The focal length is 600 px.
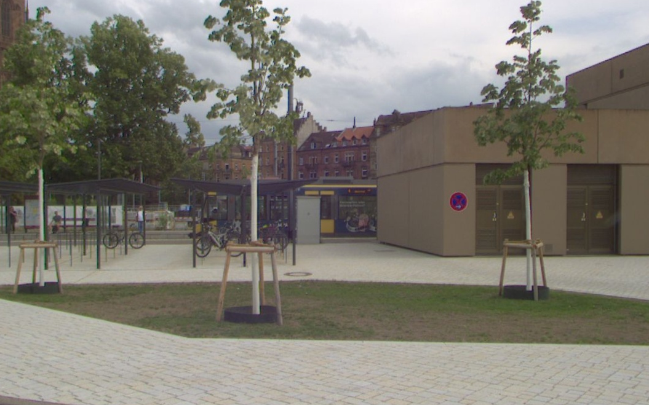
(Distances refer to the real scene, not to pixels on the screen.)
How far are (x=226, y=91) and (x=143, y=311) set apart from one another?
3.90 metres

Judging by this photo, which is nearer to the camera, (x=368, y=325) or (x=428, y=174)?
(x=368, y=325)

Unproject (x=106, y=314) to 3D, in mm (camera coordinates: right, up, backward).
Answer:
(-3485, -1709, -9354)

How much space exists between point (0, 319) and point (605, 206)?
1826cm

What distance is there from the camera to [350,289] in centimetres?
1424

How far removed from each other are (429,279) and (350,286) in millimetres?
2144

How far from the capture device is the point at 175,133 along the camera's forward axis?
206 ft

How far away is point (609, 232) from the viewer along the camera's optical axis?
66.7ft

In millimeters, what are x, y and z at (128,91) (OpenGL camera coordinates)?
(-20302, 11066, -61387)

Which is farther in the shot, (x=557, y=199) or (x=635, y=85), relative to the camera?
(x=635, y=85)

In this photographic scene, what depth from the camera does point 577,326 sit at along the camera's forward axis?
358 inches

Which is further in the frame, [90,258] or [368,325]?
[90,258]

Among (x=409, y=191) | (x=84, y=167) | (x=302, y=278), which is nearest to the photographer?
(x=302, y=278)

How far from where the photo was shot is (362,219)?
3191 cm

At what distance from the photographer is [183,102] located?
207 ft

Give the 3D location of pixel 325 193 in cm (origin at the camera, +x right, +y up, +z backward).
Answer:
(-4, 44, -3165)

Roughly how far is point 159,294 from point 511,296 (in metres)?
7.57

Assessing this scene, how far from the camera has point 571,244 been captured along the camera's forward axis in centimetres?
2016

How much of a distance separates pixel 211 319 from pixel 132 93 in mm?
53829

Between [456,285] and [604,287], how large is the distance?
315cm

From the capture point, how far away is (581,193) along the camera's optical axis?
66.2 feet

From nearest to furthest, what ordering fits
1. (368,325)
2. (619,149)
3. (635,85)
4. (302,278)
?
(368,325) < (302,278) < (619,149) < (635,85)

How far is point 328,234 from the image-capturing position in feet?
104
